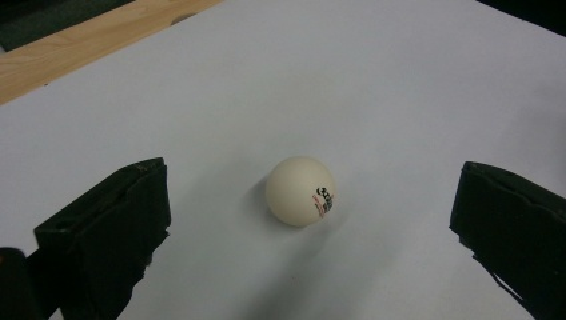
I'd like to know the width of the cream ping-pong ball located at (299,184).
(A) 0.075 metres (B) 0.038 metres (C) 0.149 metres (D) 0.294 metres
(B)
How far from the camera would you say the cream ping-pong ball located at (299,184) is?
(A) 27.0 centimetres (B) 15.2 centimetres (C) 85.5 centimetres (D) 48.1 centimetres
(B)
